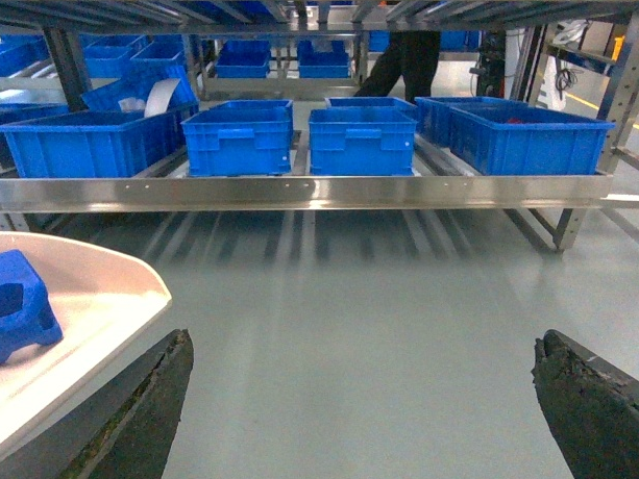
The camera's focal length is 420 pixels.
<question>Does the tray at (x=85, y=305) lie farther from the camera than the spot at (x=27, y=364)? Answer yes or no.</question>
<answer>yes</answer>
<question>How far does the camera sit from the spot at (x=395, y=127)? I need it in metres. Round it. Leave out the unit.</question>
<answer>1.22</answer>
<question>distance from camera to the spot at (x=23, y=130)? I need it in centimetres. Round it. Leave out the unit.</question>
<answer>116</answer>
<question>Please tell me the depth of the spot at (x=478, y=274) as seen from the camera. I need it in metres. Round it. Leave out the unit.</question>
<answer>1.42</answer>
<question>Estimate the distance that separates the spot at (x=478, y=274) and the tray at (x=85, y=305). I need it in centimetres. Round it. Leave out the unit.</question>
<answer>134</answer>
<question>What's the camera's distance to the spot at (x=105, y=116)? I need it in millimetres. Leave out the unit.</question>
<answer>1610</answer>
